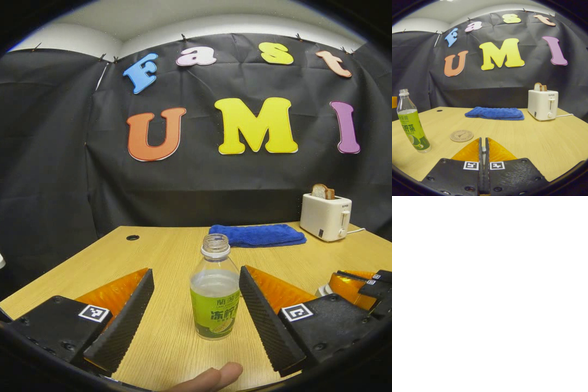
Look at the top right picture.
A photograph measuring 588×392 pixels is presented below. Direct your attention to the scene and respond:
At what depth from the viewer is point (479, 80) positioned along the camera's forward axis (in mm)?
683

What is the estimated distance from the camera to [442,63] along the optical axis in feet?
2.650

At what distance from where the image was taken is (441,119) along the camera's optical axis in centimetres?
46.1

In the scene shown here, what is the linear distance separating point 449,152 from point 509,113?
14.70 inches

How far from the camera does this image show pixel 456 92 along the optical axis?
75.0 cm

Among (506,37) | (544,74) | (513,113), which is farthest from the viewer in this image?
(506,37)

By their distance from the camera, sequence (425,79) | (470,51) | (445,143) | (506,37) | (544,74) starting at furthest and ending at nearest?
(425,79), (470,51), (506,37), (544,74), (445,143)

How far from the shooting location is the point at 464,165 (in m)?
0.058

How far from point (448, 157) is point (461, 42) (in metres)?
1.078

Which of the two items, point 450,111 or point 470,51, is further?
point 470,51

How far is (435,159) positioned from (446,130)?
19.6cm

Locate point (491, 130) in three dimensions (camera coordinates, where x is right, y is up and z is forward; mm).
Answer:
(7, -149, 333)

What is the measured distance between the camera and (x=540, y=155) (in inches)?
5.85

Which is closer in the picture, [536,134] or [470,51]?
[536,134]

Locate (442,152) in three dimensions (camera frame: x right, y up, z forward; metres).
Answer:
(-0.130, -0.175, 0.173)

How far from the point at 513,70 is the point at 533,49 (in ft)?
0.911

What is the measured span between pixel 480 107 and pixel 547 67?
0.600 meters

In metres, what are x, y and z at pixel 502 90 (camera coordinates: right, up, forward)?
(0.095, 0.064, 0.629)

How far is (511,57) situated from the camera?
0.588 metres

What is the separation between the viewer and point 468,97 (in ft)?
2.373

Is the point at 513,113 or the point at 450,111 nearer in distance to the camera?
the point at 513,113

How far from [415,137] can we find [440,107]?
0.752m

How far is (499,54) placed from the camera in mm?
620
